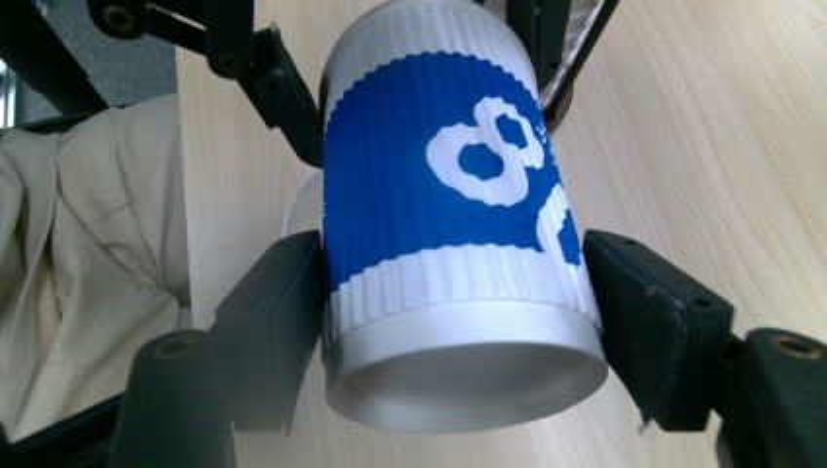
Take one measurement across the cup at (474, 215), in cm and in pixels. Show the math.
Actual span ≈ 4.8 cm
Edges: (324, 215), (570, 215)
Span in the image = 570 - 324 = 246 px
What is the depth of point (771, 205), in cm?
28.5
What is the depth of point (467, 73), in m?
0.09
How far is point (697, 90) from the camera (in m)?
0.31
